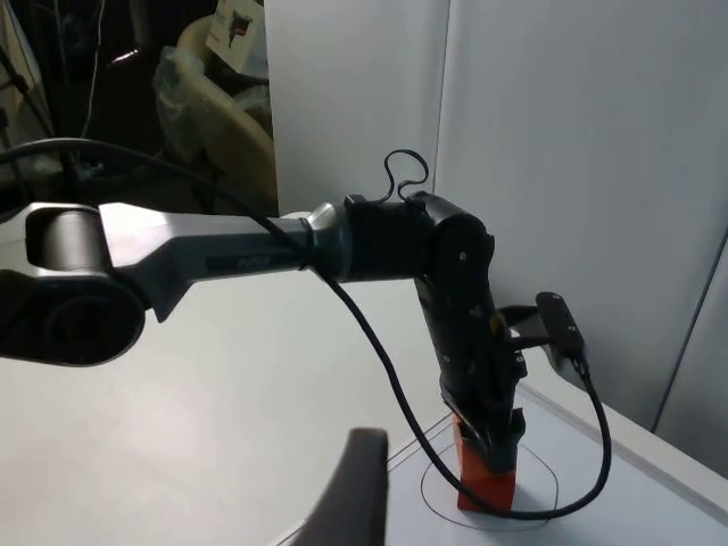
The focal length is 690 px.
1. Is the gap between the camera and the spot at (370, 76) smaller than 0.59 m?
nope
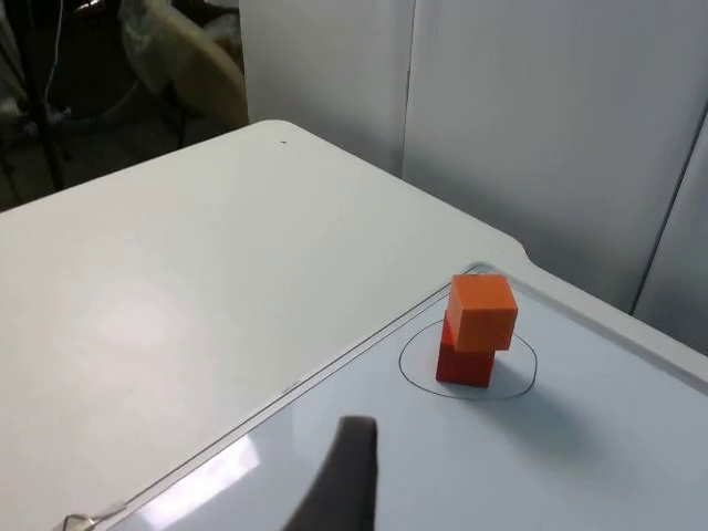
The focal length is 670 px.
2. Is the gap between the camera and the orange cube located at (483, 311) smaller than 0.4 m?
nope
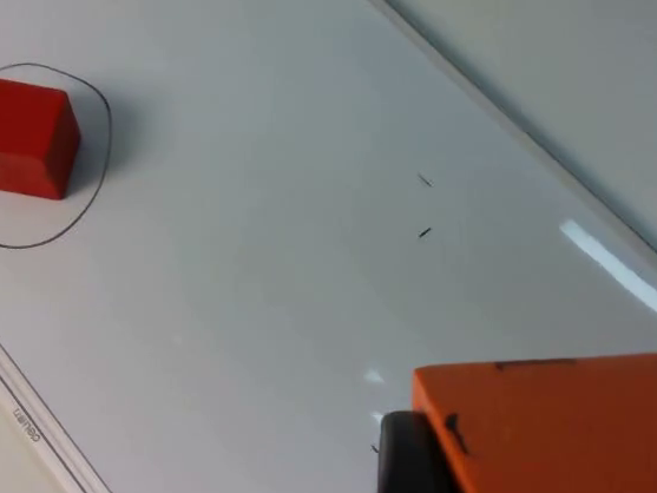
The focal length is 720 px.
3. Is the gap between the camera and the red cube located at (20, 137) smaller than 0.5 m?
yep
